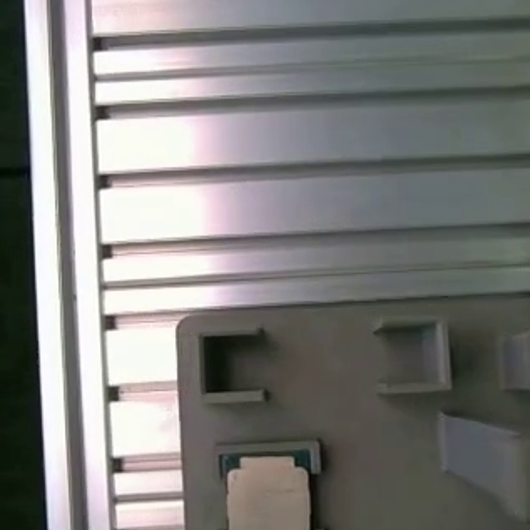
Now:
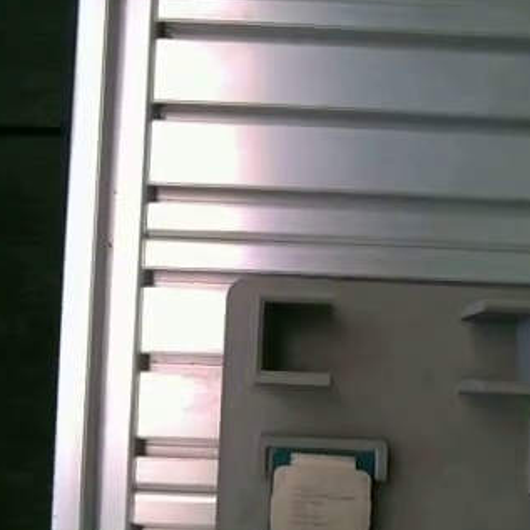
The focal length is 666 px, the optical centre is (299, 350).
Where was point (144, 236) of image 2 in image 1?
[102, 288]
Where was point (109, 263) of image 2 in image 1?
[75, 313]
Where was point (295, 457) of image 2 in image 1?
[243, 461]
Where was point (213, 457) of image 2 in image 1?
[177, 467]
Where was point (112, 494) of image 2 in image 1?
[97, 509]
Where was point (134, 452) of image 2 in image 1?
[112, 470]
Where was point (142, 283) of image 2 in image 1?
[105, 327]
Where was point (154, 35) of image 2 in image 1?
[95, 118]
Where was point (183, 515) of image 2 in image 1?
[158, 518]
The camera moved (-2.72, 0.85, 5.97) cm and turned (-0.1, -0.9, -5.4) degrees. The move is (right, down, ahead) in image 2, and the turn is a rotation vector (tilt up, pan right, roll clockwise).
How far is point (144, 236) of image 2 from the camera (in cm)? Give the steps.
In image 1: (102, 288)
Lens distortion: small
With the camera's turn undone = (102, 288) rotated by (0.1, 0.9, 5.4) degrees = (120, 269)
Parallax in y = 269 - 236 = 33 px
Pixels from centre = 269 - 350 = -81 px
Depth = (focal length · move down - pixels from centre · move ahead) / parallax = (666 · 0.85 - (-81) · 5.97) / 33 = (566.1 - (-483.57)) / 33 = 1049.67 / 33 = 31.8 cm
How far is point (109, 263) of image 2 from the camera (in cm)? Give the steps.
In image 1: (75, 313)
Lens distortion: small
With the camera's turn undone = (75, 313) rotated by (0.1, 0.9, 5.4) degrees = (91, 292)
Parallax in y = 292 - 263 = 29 px
Pixels from centre = 292 - 350 = -58 px
Depth = (focal length · move down - pixels from centre · move ahead) / parallax = (666 · 0.85 - (-58) · 5.97) / 29 = (566.1 - (-346.26)) / 29 = 912.36 / 29 = 31.5 cm
